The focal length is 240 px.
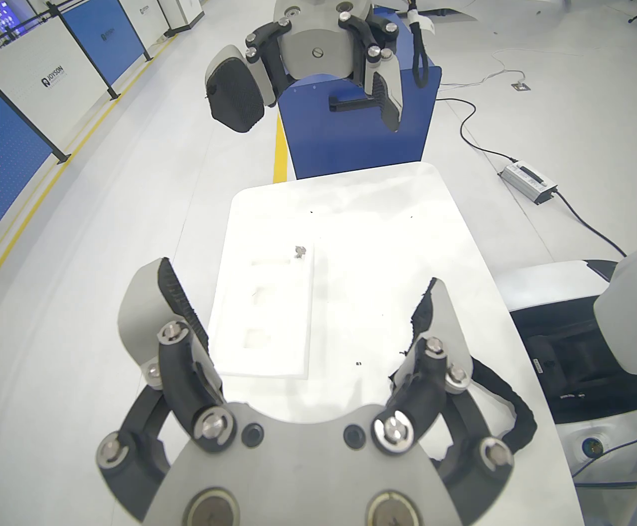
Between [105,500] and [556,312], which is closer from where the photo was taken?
[556,312]

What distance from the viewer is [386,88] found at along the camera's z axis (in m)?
0.165

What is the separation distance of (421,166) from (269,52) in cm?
61.8

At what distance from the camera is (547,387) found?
0.649 meters

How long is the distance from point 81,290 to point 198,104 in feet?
7.248

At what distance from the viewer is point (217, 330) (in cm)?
46.0

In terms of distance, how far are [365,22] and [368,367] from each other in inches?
17.62

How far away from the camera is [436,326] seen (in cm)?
9.2

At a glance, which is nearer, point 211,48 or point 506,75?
point 506,75

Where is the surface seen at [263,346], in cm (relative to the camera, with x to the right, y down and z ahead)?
(-10.2, 15.5, 43.6)

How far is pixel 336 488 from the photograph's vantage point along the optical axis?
0.152 ft

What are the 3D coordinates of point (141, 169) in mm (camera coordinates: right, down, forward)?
(-1566, -833, 2002)

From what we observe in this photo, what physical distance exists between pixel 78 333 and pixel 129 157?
5.790 ft

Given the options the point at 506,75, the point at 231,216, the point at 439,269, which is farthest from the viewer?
the point at 506,75

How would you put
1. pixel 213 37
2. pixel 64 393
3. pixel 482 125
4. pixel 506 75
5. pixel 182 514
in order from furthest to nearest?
pixel 213 37 > pixel 506 75 > pixel 482 125 > pixel 64 393 > pixel 182 514

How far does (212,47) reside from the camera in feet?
11.469

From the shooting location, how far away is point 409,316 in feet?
1.539

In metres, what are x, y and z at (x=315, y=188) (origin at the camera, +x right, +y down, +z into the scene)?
(-0.010, -0.214, 0.695)

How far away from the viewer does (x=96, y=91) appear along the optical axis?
282.5 centimetres

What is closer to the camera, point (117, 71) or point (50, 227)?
point (50, 227)

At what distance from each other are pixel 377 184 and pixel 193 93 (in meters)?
3.125

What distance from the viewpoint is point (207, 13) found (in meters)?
5.005

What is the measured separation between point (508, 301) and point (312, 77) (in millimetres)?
830
